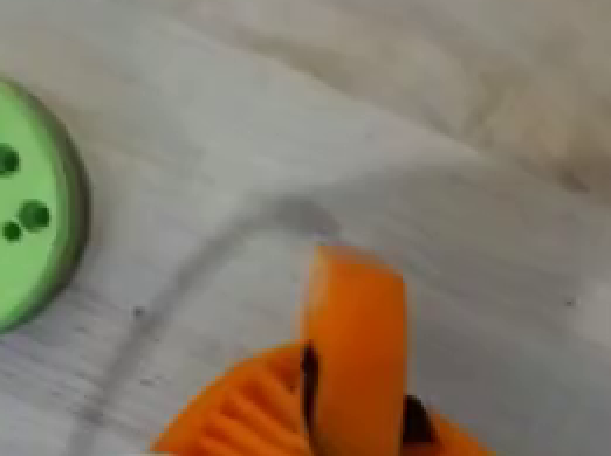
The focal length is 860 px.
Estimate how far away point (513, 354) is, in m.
0.294
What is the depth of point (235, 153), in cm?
28.3
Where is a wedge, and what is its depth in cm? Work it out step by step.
Position in the image: (352, 349)
Edges: (314, 362), (408, 362)
Size in pixels = 408 - 314 = 94 px
Physical size ~ 2.1 cm
Distance from the camera = focal length * physical size / size in pixels = 860 * 2.1 / 94 = 19.2 cm
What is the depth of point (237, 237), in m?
0.287
